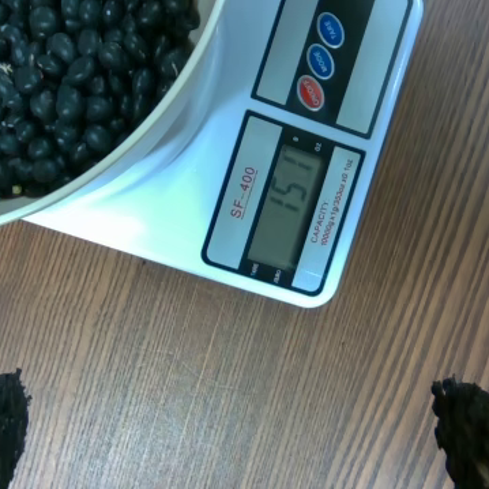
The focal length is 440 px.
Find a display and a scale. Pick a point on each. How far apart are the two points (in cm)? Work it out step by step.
Display: at (293, 187), depth: about 19.1 cm
Scale: at (233, 207), depth: about 18.8 cm
Offset across the image: about 2.7 cm
Depth offset = 19.1 - 18.8 = 0.3 cm
Distance = sqrt(offset across the image^2 + depth offset^2) = sqrt(2.7^2 + 0.3^2) = 2.7 cm
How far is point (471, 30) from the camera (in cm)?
20.7
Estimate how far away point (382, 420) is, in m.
0.210
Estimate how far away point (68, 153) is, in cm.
15.5
